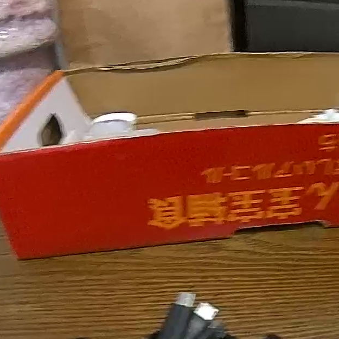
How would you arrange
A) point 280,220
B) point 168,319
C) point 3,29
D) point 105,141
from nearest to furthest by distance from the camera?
point 168,319 → point 105,141 → point 280,220 → point 3,29

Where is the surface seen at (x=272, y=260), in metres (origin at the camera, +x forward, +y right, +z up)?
(0.216, 0.057, -0.049)

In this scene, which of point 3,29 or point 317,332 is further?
point 3,29

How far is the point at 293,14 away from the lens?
0.416 m

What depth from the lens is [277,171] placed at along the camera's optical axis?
0.215 meters

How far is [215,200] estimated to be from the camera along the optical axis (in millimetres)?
221

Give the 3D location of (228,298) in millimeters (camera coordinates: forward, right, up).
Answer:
(192, 29, -63)

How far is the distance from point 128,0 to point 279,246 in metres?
0.360

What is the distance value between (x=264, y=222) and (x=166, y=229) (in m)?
0.057

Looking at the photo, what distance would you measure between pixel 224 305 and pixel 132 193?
76mm

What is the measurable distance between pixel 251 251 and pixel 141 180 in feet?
0.243

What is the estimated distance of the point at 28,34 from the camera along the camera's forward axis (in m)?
0.435

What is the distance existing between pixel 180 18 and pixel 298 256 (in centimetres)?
33.9

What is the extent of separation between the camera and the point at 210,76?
422mm

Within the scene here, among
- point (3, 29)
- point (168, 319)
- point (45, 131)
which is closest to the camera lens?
point (168, 319)

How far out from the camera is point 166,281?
20.7 centimetres

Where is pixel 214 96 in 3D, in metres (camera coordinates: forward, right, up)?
(0.431, 0.048, 0.080)

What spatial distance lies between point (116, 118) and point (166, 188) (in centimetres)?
17.9

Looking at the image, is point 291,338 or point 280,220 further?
point 280,220

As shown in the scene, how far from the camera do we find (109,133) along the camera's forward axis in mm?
359

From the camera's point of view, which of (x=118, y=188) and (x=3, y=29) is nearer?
(x=118, y=188)

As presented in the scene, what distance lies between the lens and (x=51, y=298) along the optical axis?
0.203 meters

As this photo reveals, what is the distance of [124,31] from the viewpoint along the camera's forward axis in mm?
474
